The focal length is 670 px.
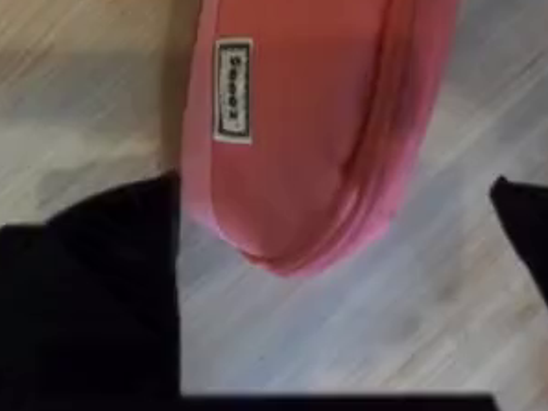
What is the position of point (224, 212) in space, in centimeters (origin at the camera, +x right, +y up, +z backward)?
(-1.9, -0.3, -25.1)

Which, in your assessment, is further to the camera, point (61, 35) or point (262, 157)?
point (61, 35)

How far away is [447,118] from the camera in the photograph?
1.023 feet

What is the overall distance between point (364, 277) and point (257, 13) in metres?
0.13

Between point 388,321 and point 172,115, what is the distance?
132 mm

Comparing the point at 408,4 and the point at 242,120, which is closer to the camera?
the point at 408,4

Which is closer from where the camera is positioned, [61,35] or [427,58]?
[427,58]

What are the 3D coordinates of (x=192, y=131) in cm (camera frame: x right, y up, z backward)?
(-3.1, 2.8, -25.6)

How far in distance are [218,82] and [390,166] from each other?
0.07 meters

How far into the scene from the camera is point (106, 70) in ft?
0.88

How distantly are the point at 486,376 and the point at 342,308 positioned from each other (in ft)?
0.25

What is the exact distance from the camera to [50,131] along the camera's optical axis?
263mm

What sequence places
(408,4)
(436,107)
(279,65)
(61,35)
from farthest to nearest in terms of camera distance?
(436,107) → (61,35) → (279,65) → (408,4)

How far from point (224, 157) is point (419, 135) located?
0.07 metres

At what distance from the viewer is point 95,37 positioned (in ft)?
0.87

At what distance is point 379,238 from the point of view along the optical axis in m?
0.31

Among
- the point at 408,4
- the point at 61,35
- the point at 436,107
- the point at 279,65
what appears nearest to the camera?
the point at 408,4

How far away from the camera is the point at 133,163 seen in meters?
0.27

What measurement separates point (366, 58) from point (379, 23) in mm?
11

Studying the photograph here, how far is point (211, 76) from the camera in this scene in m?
0.24

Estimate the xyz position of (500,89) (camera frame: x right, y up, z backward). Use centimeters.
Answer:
(10.2, 5.3, -31.8)

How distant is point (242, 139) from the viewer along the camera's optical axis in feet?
0.77

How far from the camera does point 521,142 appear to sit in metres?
0.32
